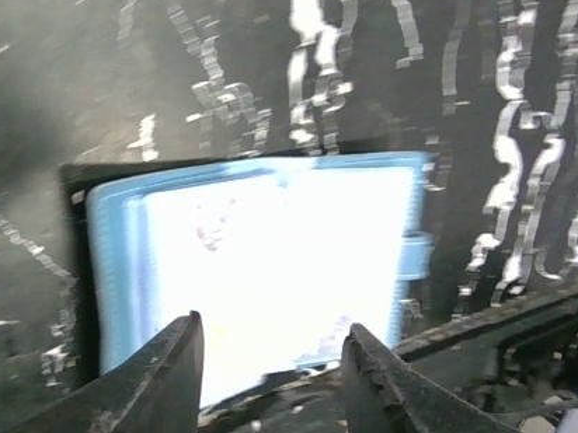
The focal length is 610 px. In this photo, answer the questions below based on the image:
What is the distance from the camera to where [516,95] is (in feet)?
1.103

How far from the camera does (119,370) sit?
10.7 cm

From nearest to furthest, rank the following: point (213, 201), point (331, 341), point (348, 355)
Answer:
point (348, 355) < point (213, 201) < point (331, 341)

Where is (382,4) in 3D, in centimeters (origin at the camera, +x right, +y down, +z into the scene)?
(3.9, -8.9, 26.2)

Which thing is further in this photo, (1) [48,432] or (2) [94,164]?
(2) [94,164]

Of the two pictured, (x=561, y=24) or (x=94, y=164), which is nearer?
(x=94, y=164)

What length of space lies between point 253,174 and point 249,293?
0.158 ft

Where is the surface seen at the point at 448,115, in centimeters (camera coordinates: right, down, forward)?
(7.9, -5.0, 30.8)

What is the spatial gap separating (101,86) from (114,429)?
14.8 cm

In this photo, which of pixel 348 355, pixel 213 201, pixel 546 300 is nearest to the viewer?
pixel 348 355

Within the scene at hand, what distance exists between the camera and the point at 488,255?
0.371 metres

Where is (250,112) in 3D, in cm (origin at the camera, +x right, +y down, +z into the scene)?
(-1.5, -4.0, 24.0)

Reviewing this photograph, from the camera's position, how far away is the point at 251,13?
0.745 ft

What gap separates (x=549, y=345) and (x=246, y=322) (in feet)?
0.968

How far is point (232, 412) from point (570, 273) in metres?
0.283

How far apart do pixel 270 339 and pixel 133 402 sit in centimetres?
17.2

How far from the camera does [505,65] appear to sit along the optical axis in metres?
0.323

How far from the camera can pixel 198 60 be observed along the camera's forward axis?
220 millimetres

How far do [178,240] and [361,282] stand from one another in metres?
0.093

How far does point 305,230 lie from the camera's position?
251 mm

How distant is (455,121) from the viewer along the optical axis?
312mm

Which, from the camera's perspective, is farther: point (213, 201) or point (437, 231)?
point (437, 231)

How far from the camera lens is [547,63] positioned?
0.343 m
